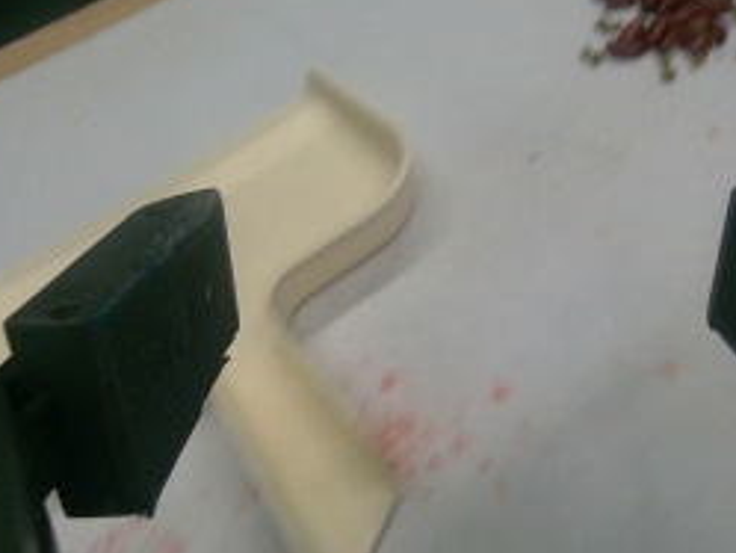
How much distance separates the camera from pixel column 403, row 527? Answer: 0.162 metres
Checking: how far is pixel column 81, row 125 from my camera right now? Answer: 0.326 metres
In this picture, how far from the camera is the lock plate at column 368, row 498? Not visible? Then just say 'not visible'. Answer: not visible
